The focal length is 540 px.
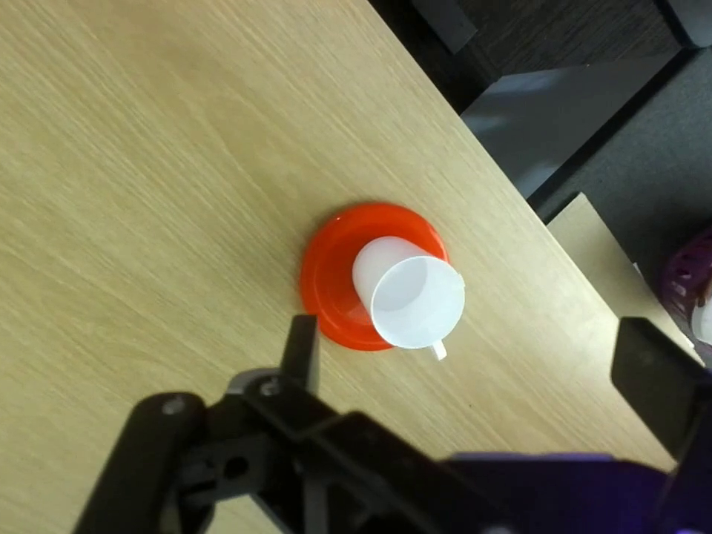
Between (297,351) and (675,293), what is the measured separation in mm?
693

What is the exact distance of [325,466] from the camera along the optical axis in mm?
90

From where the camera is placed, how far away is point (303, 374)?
12.7cm

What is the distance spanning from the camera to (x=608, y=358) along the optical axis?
0.566 m

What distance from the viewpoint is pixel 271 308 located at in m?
0.474

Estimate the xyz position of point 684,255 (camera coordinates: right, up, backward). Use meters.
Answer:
(0.423, 0.015, -0.692)

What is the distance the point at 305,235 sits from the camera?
46.3 cm

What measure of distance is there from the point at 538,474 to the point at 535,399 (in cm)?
50.5

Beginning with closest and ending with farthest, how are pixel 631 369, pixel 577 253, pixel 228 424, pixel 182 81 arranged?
pixel 228 424, pixel 631 369, pixel 182 81, pixel 577 253

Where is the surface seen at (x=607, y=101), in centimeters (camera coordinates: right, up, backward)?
(33.8, 22.3, -72.5)

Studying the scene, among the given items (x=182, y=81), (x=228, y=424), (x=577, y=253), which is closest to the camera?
(x=228, y=424)

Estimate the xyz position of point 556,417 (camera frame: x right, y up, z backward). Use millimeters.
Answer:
(213, -160, -573)

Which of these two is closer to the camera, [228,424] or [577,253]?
[228,424]

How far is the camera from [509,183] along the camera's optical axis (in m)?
0.491

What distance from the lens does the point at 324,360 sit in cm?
49.9

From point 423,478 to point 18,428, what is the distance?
481 mm

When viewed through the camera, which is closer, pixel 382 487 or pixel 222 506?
pixel 382 487

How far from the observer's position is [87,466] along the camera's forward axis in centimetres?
47.8

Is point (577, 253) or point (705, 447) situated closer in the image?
point (705, 447)

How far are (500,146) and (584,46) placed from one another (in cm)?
54.7

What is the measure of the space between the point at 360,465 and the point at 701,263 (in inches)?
27.70

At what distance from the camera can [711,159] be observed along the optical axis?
69.5 centimetres
